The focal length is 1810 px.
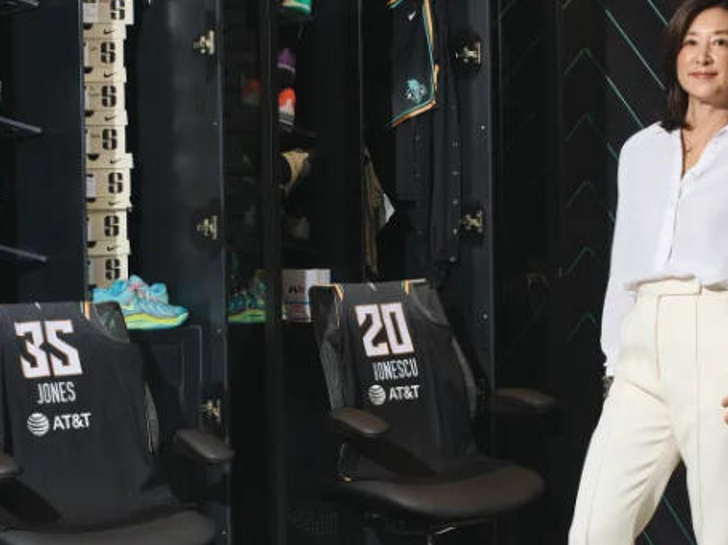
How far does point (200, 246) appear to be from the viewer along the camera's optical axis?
5.05 meters

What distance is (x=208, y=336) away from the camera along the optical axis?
5.07 meters

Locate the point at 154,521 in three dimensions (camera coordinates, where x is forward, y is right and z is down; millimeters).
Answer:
(4588, -531, 633)

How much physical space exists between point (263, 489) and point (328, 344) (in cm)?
47

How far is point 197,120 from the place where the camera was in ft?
16.5

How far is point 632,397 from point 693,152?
0.54m

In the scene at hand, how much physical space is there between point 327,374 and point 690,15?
5.73 ft

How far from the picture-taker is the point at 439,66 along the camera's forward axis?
212 inches

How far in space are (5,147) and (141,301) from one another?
638mm

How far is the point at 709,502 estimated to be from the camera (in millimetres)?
3729

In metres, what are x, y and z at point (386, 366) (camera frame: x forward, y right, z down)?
(5.20, 0.06, 0.27)

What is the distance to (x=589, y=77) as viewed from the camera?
18.7 feet

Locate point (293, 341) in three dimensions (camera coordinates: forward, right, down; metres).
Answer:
(5.41, -0.21, 0.21)

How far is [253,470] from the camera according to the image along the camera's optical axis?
17.0 ft

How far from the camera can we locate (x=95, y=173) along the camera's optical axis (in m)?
5.19

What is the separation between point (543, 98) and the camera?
5382 mm

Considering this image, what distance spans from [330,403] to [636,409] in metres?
1.56

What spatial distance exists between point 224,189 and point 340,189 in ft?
2.14
